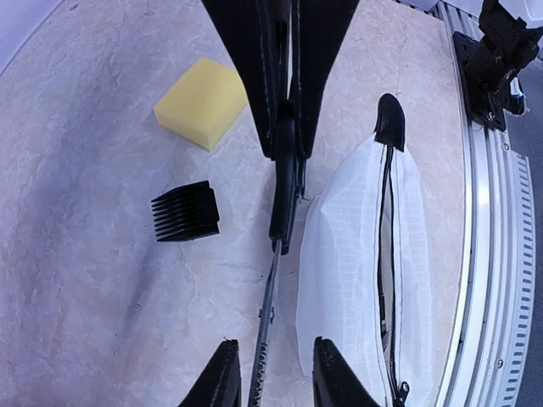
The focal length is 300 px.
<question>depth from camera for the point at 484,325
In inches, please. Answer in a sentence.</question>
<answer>Looking through the camera, the point at 484,325 is about 9.7 inches away.</answer>
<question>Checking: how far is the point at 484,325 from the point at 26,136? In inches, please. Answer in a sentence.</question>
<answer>Going straight from the point at 484,325 to the point at 26,136 covers 23.0 inches.</answer>
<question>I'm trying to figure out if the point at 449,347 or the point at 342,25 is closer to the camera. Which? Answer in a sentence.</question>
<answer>In this photo, of the point at 449,347 and the point at 342,25, the one closer to the camera is the point at 342,25.</answer>
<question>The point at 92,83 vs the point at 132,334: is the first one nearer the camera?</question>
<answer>No.</answer>
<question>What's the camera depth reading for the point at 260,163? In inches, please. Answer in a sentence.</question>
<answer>From where the picture was taken, the point at 260,163 is about 11.4 inches away.</answer>
